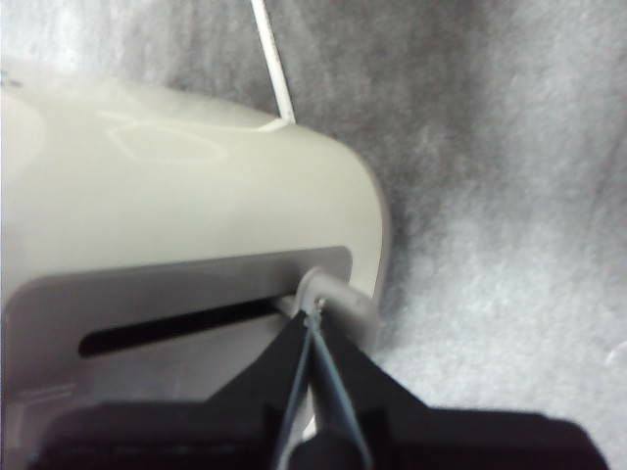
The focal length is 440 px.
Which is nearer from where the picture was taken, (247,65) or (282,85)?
(282,85)

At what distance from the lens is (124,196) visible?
10.2 cm

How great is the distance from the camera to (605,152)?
0.148m

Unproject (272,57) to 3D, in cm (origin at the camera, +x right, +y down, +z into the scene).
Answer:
(-2.7, -10.0, 25.1)

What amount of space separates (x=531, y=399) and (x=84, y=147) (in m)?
0.171

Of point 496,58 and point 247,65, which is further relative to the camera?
point 247,65

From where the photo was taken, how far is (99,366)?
101mm

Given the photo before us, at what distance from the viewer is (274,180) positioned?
0.463ft

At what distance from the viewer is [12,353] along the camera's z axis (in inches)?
3.41

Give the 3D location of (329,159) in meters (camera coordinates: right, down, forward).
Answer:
(0.003, -0.029, 0.171)

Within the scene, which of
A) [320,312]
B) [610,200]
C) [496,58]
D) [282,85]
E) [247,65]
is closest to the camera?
[320,312]

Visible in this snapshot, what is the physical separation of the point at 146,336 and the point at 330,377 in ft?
0.164

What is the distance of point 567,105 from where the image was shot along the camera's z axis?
155 mm

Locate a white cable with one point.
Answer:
(275, 59)

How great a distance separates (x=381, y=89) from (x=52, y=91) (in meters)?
0.135

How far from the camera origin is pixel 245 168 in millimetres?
134

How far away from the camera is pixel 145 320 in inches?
4.18

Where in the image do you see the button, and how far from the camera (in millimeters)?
(343, 294), 137 millimeters

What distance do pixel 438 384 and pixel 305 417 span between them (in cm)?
10.0
